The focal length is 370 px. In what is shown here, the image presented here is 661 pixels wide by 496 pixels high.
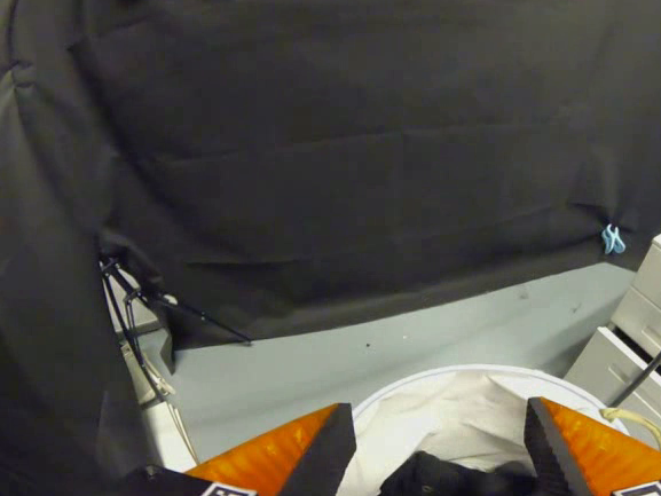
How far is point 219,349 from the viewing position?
1314mm

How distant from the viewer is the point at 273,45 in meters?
0.587

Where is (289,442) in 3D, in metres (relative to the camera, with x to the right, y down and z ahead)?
(-0.020, 0.077, 0.114)

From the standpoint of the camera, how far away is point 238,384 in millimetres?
1190

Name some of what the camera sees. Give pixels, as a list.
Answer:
- white laundry hamper (416, 392)

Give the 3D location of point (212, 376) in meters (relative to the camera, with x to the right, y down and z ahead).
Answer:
(-0.459, 0.513, 1.226)

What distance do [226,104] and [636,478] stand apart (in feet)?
2.644

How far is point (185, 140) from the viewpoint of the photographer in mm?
737

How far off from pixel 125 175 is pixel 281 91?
1.456ft

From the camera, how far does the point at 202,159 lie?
77.9 centimetres

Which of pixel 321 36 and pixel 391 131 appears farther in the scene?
pixel 391 131

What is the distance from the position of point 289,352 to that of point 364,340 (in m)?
0.277

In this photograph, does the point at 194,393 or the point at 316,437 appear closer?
the point at 316,437

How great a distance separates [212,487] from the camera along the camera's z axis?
7.7 centimetres

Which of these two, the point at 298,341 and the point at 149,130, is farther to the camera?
the point at 298,341

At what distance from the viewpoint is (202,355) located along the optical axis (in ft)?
4.263

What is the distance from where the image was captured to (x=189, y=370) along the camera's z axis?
1255 millimetres

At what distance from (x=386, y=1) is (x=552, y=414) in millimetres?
730
